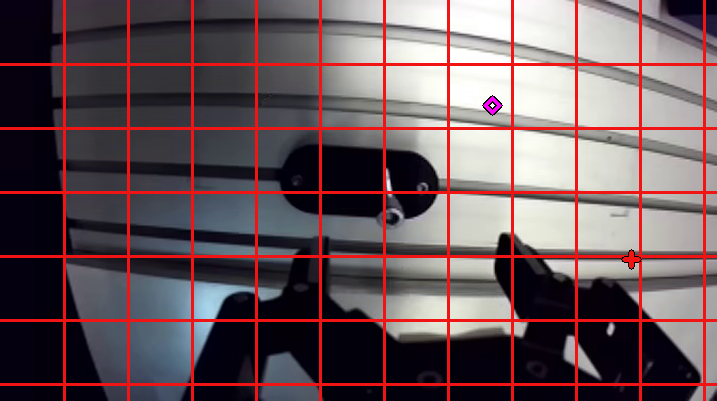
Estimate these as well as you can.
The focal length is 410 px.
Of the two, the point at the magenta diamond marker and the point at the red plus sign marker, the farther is the point at the red plus sign marker.
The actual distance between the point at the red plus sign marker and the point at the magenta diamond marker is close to 0.204m.
